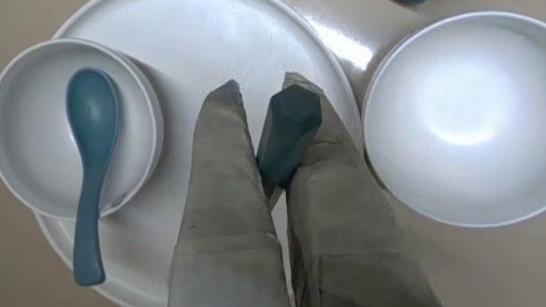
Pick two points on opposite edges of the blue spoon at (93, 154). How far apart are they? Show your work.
Physical size ≈ 14.1 cm
Endpoints: (93, 68), (93, 285)
Size in the image = 285 − 68 = 217 px
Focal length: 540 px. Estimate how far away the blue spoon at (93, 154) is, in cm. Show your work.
Depth = focal length × physical size ÷ size in the image = 540 × 14.1 ÷ 217 = 35.1 cm
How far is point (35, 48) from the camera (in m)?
0.33
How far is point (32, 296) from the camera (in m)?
0.44
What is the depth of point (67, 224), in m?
0.42
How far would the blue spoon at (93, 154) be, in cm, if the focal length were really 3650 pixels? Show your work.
Depth = focal length × physical size ÷ size in the image = 3650 × 14.1 ÷ 217 = 237.2 cm
